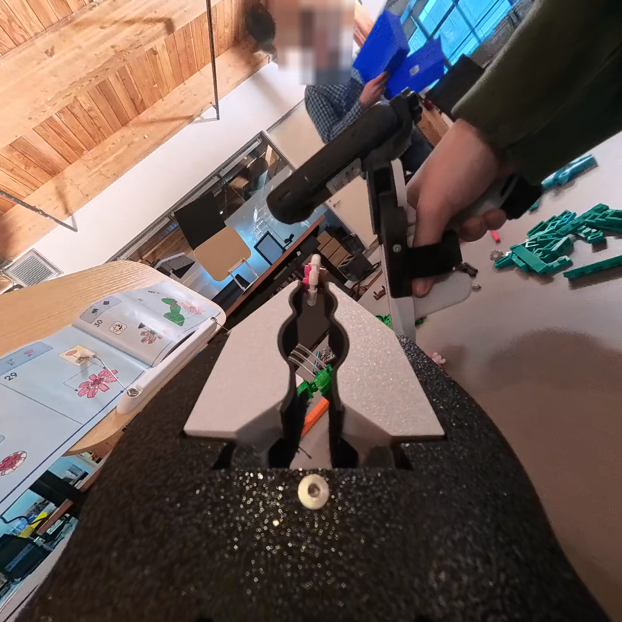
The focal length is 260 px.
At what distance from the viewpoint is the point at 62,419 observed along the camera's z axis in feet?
0.875

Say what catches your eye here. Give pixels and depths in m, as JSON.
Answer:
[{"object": "open instruction booklet", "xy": [84, 363], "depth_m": 0.319}, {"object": "green build", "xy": [318, 378], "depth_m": 0.257}]

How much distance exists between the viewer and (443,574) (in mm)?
40

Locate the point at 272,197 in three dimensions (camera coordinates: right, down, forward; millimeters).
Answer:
(-30, -90, 206)

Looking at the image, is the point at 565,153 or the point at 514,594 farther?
the point at 565,153

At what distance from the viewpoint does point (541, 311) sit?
0.184 meters

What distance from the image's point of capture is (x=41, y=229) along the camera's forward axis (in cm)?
308.0

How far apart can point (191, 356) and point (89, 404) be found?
13.6 cm

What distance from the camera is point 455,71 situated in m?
2.187

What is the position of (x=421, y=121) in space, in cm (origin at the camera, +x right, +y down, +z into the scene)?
(136.8, -233.4, 321.6)

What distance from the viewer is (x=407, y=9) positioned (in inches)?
171.37

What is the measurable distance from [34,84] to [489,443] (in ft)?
11.621

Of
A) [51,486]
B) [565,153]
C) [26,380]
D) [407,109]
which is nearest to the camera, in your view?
[565,153]

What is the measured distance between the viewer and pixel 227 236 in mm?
1650

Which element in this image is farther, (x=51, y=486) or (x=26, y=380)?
(x=51, y=486)

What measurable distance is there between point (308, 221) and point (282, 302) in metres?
4.355

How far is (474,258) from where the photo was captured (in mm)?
303

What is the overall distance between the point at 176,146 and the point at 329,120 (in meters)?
3.130
